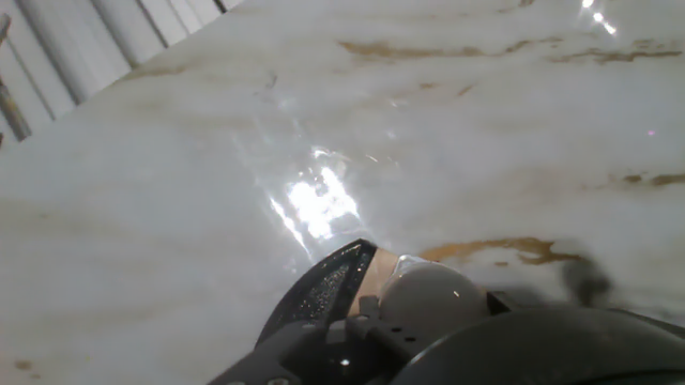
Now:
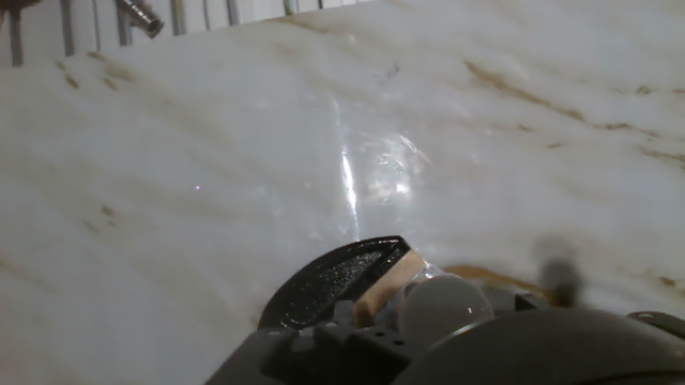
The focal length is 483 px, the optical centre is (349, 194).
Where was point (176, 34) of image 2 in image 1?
[21, 139]
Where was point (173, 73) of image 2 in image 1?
[34, 181]
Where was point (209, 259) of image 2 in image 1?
[158, 365]
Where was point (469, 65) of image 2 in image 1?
[345, 45]
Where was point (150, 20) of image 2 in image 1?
out of view
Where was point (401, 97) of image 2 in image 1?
[292, 105]
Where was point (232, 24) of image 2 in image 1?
[79, 102]
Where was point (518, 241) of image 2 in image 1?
[472, 200]
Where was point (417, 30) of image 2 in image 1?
[278, 30]
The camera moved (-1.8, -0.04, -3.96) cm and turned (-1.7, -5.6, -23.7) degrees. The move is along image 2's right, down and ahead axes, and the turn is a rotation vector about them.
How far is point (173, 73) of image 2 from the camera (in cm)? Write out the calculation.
In image 1: (34, 181)
Lens distortion: small
Without the rotation = (34, 181) rotated by (1.7, 5.6, 23.7) degrees = (127, 58)
Shift in x = 127 - 173 = -46 px
Pixels from centre = 127 - 349 = -222 px
Depth = (focal length * move right - pixels from centre * move ahead) / shift = (483 * (-1.8) - (-222) * (-3.96)) / (-46) = (-869.4 - 879.12) / (-46) = -1748.52 / (-46) = 38.0 cm
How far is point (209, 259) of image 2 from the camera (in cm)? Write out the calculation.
In image 1: (158, 365)
Lens distortion: small
Without the rotation = (158, 365) rotated by (1.7, 5.6, 23.7) degrees = (164, 266)
Shift in x = 164 - 209 = -45 px
Pixels from centre = 164 - 349 = -185 px
Depth = (focal length * move right - pixels from centre * move ahead) / shift = (483 * (-1.8) - (-185) * (-3.96)) / (-45) = (-869.4 - 732.6) / (-45) = -1602 / (-45) = 35.6 cm
